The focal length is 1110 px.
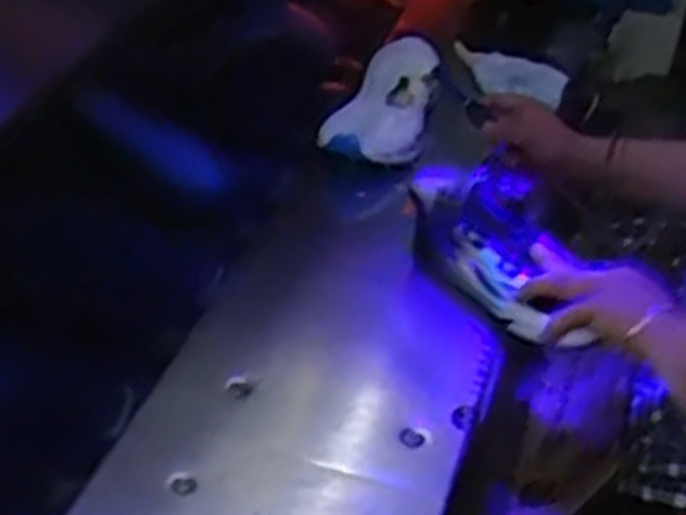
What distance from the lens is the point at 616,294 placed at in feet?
2.83

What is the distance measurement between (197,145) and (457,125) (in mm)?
294

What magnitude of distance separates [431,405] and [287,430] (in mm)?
122

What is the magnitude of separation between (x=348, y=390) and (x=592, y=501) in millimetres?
221

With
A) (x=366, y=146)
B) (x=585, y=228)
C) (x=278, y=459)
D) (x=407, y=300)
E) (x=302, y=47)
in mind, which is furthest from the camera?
(x=302, y=47)

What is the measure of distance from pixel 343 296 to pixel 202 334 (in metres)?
0.13

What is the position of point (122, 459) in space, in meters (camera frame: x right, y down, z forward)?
(-0.165, 0.151, 0.830)

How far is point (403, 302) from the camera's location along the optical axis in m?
1.00

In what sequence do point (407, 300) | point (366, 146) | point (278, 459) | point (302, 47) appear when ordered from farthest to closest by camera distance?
point (302, 47), point (366, 146), point (407, 300), point (278, 459)

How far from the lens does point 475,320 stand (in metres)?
0.96

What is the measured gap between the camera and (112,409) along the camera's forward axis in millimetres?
880

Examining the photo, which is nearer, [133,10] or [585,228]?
[133,10]

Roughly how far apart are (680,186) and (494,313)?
14.09 inches

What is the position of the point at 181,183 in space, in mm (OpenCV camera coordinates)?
(-174, -80, 1203)

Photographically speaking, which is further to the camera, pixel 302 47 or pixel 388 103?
pixel 302 47

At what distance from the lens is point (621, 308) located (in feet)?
2.79

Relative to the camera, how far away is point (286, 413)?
861 mm

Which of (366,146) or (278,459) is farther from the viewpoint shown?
(366,146)

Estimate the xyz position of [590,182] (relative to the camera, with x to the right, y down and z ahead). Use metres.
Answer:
(0.277, -0.084, 1.250)

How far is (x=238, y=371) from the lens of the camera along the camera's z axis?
88.5 cm

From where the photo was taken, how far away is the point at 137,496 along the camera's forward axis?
0.79 m

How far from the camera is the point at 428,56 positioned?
1312mm
